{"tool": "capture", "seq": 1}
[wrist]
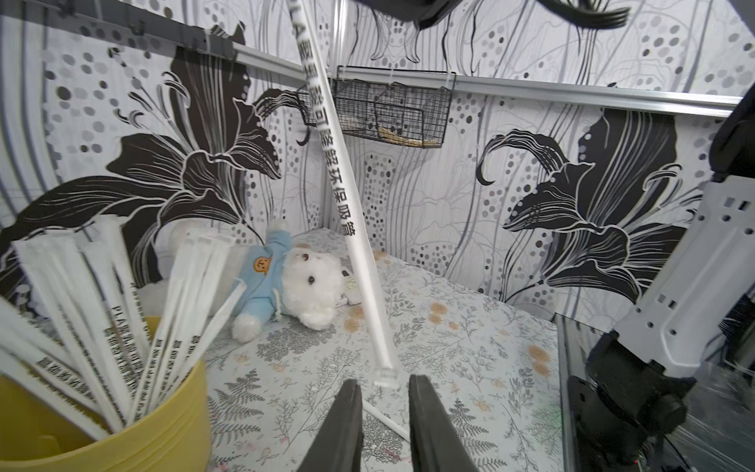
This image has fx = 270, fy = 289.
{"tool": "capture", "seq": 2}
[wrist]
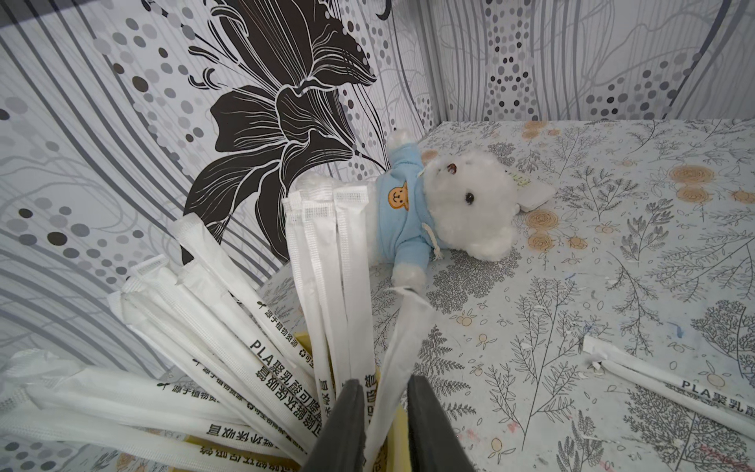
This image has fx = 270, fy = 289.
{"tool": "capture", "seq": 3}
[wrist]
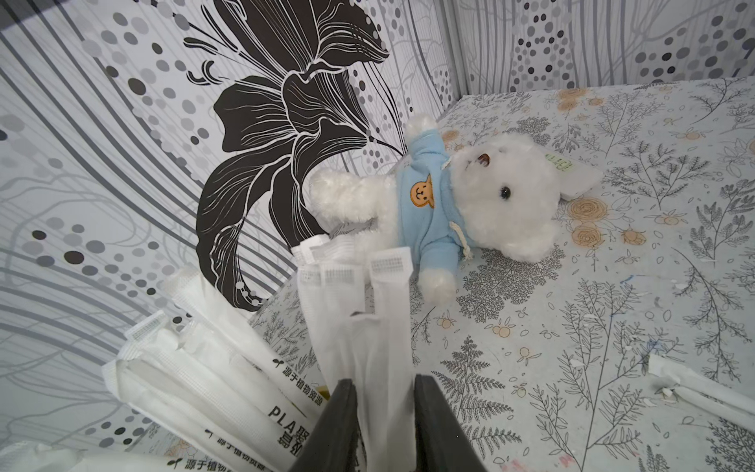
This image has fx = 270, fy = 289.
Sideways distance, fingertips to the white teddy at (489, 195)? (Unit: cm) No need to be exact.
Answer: 11 centimetres right
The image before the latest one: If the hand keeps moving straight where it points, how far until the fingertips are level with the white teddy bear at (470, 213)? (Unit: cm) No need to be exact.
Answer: approximately 23 centimetres
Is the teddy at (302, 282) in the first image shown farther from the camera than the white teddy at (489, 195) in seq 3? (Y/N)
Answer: Y
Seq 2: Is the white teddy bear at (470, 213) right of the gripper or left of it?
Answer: right
